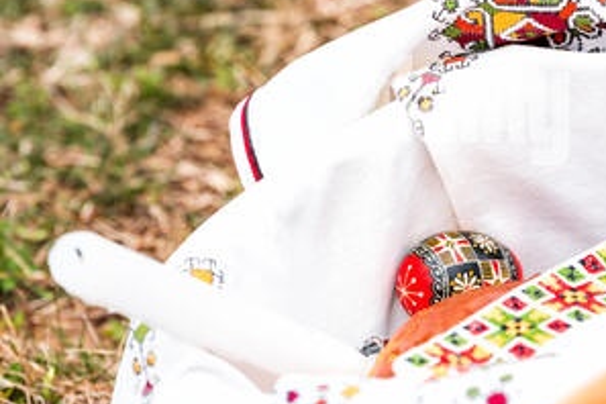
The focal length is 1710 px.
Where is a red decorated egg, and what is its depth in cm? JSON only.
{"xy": [451, 268], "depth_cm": 77.9}
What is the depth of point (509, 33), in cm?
79.9
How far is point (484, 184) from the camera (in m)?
0.80
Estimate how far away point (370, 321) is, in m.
0.78
